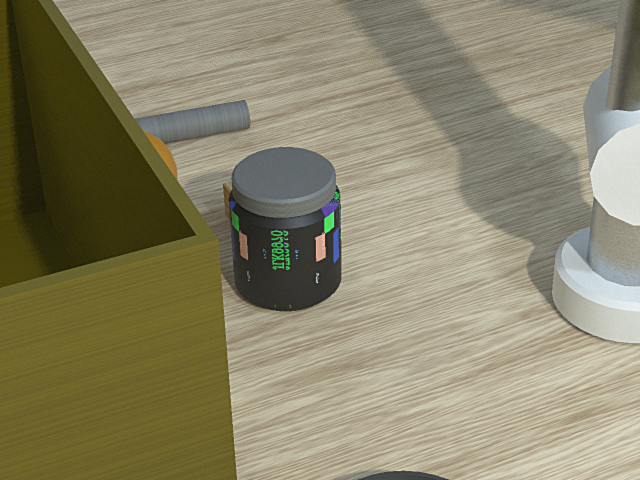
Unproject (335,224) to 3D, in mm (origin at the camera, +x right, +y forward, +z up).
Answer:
(11, 917, 11)

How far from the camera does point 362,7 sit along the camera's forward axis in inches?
52.66

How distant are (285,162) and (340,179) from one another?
161 millimetres

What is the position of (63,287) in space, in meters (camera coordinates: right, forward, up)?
(-0.116, 0.607, -0.021)

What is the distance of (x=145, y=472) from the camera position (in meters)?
0.689

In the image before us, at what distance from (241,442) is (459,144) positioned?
0.388 metres

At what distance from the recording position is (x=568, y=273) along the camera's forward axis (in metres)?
0.911

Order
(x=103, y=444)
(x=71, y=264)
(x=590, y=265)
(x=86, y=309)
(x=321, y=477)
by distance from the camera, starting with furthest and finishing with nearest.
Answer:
(x=71, y=264), (x=590, y=265), (x=321, y=477), (x=103, y=444), (x=86, y=309)

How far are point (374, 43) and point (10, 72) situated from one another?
0.413 metres

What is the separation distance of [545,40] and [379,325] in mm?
459

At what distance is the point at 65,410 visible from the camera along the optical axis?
25.40 inches

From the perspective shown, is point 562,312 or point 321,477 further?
point 562,312

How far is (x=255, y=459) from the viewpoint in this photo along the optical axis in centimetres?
82.1

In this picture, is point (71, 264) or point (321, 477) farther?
point (71, 264)

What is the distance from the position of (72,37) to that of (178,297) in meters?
0.238

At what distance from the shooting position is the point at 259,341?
913 millimetres

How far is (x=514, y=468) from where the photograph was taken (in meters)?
0.810

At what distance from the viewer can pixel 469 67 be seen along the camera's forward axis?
48.41 inches

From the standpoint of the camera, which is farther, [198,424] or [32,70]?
[32,70]

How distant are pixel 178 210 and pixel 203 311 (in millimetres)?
51

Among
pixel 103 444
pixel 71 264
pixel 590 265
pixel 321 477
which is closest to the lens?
pixel 103 444

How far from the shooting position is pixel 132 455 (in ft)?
2.227

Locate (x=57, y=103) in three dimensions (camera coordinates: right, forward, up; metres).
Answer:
(-0.172, 0.882, 0.090)
